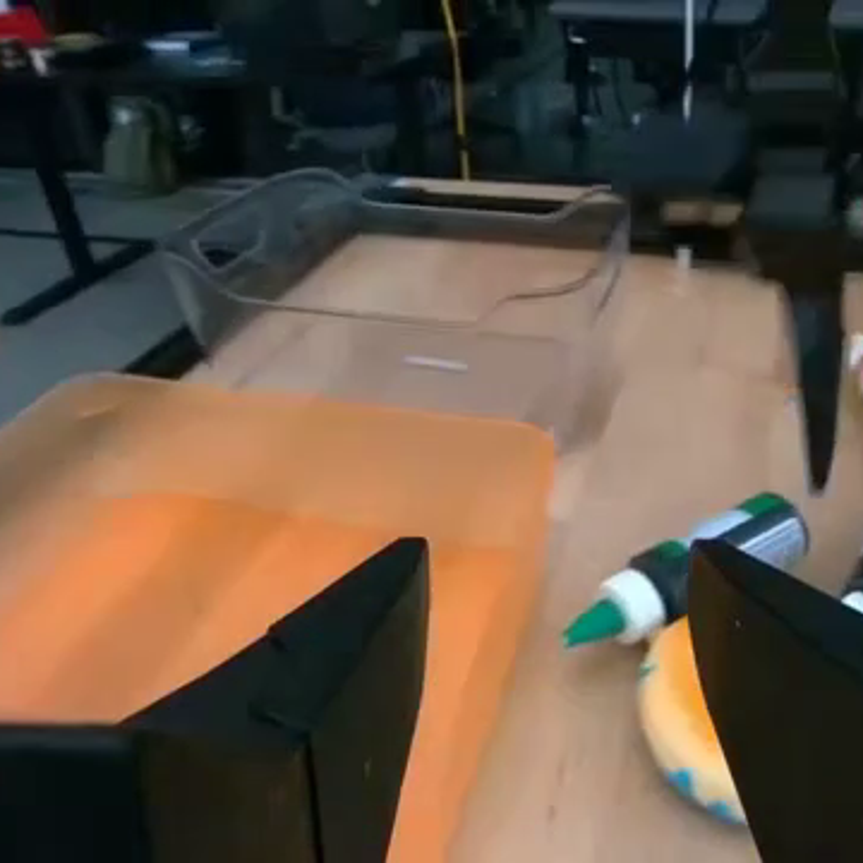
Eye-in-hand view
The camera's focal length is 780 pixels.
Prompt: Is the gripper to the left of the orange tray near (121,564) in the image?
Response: No

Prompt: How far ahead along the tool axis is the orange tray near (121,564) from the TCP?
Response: 9.3 inches in the pointing direction.

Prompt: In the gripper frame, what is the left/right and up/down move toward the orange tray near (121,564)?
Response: Move the gripper 7.4 inches left and 5.1 inches down.

